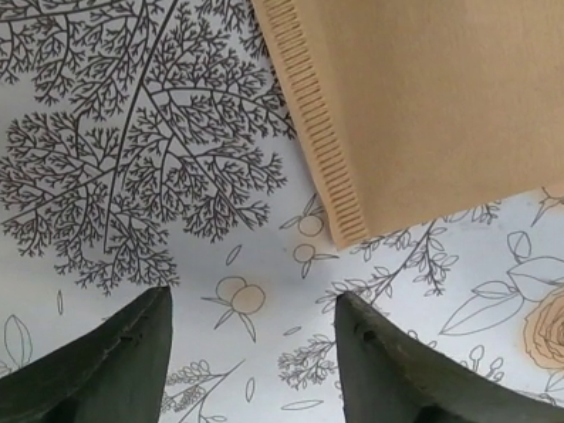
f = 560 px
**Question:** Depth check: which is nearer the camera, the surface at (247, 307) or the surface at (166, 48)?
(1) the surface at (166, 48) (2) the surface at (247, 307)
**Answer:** (1) the surface at (166, 48)

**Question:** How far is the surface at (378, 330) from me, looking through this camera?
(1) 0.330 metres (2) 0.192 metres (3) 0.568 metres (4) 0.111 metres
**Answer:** (4) 0.111 metres

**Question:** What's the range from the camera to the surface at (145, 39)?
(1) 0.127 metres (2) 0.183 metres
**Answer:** (1) 0.127 metres

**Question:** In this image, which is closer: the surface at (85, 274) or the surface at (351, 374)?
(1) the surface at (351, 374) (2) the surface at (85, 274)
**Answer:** (1) the surface at (351, 374)

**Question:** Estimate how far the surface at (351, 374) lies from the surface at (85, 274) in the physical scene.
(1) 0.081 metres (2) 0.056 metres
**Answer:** (1) 0.081 metres

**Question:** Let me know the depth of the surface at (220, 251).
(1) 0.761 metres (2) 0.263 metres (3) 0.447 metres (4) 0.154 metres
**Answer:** (4) 0.154 metres

